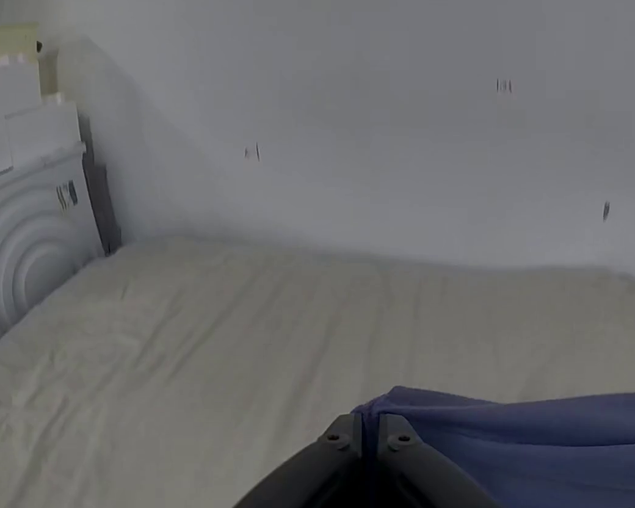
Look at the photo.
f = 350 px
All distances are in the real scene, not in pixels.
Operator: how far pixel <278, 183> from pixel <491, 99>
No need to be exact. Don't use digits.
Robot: sixty centimetres
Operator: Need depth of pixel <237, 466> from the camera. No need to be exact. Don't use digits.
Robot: thirty-eight centimetres
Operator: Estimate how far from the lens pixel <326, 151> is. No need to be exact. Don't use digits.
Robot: eighty-seven centimetres
